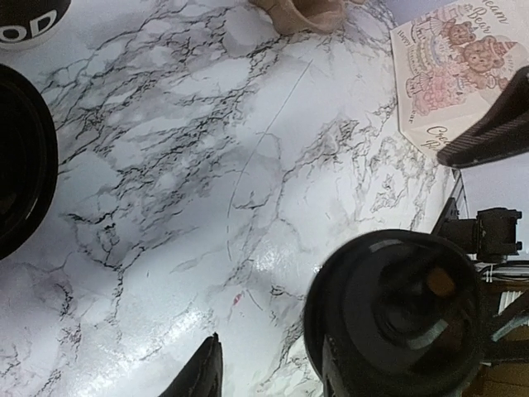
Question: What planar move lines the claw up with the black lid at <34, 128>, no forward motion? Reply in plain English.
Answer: To line the gripper up with the black lid at <34, 128>, it should move 0.107 metres left and 0.080 metres up.

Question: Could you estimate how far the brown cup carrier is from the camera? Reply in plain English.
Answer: Along the camera's viewing axis, the brown cup carrier is 0.220 metres out.

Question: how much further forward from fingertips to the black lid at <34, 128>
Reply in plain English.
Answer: Measured along the approach axis, the fingertips are short of the black lid at <34, 128> by 0.035 metres.

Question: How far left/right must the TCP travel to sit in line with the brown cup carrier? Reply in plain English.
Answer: With respect to the gripper tips, the lateral displacement of the brown cup carrier is 0.048 metres right.

